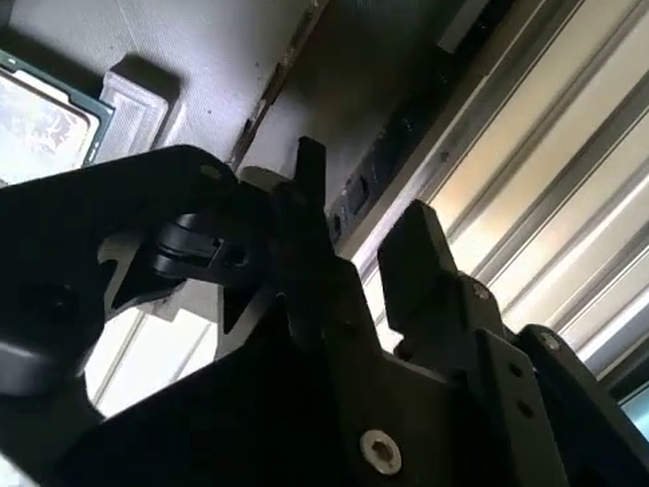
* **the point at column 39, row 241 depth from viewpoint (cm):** 7.6
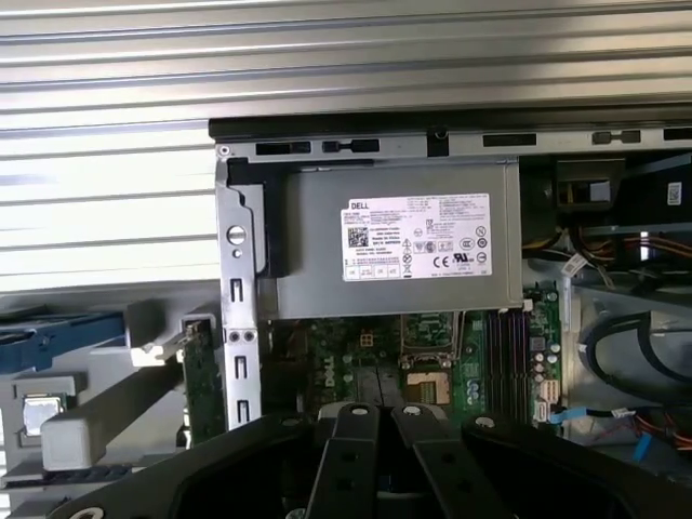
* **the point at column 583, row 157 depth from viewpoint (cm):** 22.0
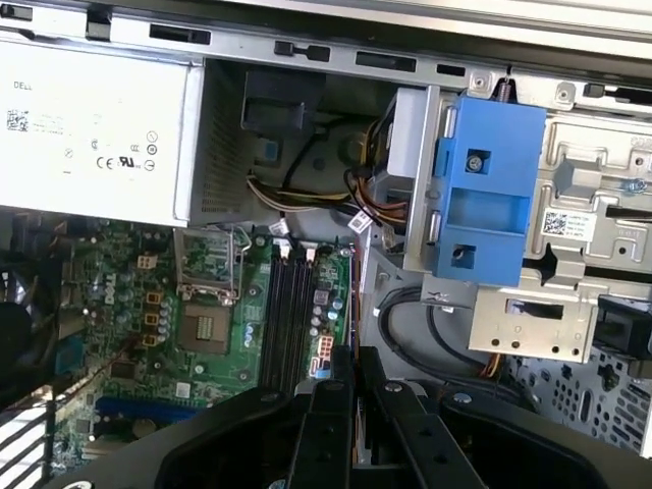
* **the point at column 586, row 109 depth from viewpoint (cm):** 18.5
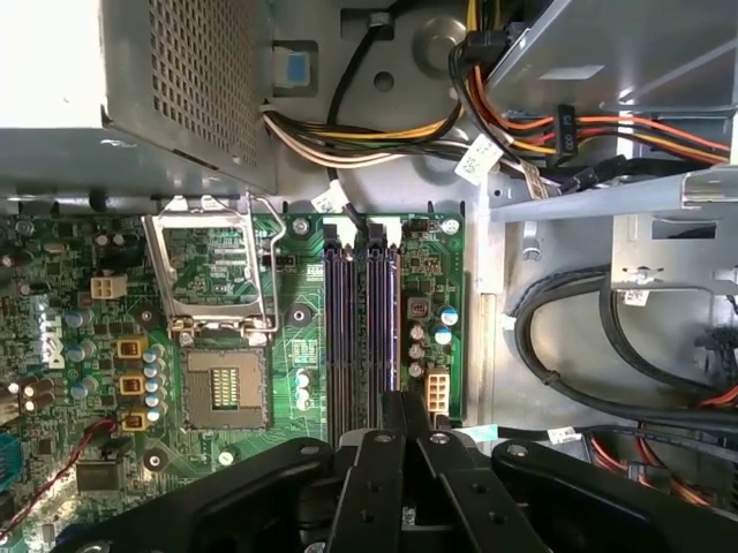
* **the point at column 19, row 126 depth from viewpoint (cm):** 7.6
